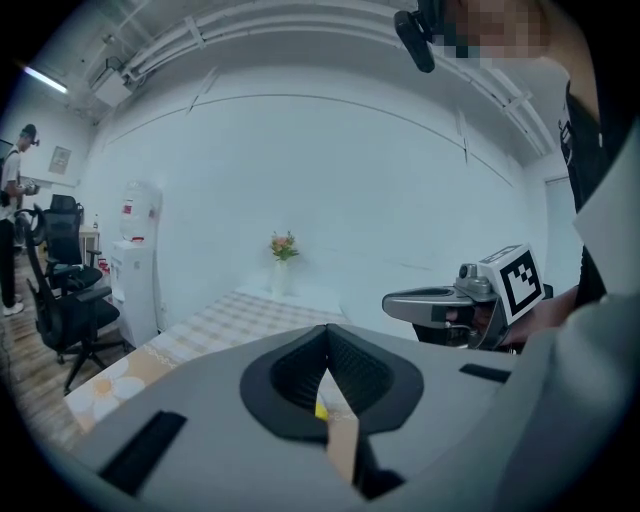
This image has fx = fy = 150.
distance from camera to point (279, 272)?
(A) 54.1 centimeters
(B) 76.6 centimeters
B
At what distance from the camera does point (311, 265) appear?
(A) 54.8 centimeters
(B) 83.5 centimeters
B
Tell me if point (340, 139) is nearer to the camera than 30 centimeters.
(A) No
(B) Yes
A
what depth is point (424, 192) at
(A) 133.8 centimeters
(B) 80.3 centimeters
B
